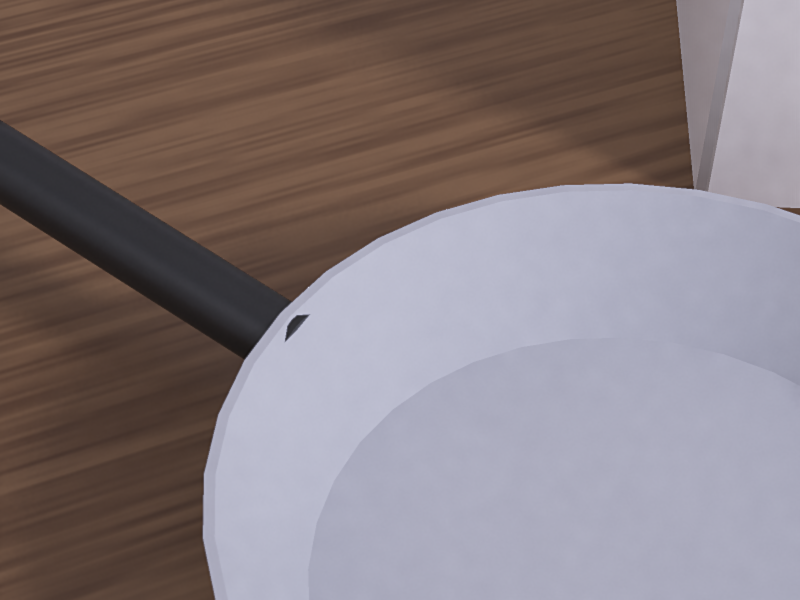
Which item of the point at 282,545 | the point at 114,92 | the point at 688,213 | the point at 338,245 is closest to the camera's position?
the point at 282,545

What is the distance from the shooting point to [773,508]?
54.2cm

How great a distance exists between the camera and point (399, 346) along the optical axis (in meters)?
0.564

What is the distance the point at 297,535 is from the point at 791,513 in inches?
5.64

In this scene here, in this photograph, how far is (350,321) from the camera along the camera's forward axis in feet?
1.809

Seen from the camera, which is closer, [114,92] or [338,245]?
[338,245]

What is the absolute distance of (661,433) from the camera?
561 millimetres

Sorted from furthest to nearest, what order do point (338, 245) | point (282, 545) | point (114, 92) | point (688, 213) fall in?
point (114, 92) > point (338, 245) > point (688, 213) > point (282, 545)

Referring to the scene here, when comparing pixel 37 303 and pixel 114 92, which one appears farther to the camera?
pixel 114 92

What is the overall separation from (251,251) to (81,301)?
58 millimetres

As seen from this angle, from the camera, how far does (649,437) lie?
0.559 metres

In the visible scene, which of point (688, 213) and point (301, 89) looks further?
point (301, 89)

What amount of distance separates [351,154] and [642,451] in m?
0.162

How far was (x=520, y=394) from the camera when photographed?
0.570 metres

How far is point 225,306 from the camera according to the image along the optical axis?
21.12 inches

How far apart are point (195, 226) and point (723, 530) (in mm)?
205

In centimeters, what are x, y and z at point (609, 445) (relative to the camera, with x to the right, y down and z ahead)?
(6.3, 4.3, 55.7)

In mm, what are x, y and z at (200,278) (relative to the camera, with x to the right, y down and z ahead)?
(-58, -6, 539)

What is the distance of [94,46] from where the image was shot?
690 millimetres

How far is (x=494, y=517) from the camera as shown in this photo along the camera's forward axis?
537mm

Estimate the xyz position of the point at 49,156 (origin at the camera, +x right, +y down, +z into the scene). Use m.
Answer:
(-0.105, -0.043, 0.557)

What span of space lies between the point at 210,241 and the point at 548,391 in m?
0.128

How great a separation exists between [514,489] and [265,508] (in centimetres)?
7.8
